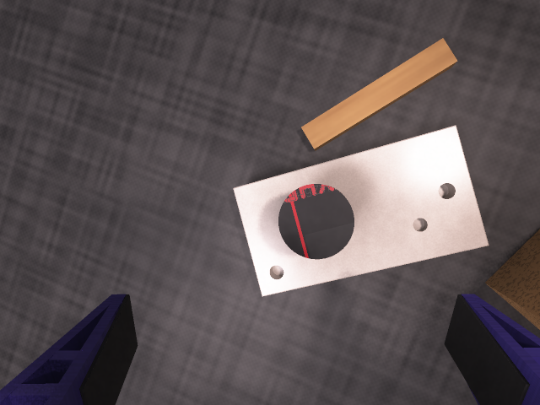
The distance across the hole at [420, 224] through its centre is 0.7 cm.
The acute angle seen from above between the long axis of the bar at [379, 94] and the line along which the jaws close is 31 deg.
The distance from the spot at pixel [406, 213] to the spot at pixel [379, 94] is 6.4 cm.
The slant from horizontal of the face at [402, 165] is 0 deg.
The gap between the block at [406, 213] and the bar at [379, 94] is 0.9 cm.
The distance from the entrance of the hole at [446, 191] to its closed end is 1.1 cm.
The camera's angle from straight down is 10 deg.
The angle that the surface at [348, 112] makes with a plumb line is 90 deg.
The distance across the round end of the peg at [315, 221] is 2.9 cm.
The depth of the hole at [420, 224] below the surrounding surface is 0.7 cm.
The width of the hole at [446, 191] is 0.8 cm.
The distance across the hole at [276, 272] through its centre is 0.7 cm.
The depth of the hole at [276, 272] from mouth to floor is 0.9 cm.
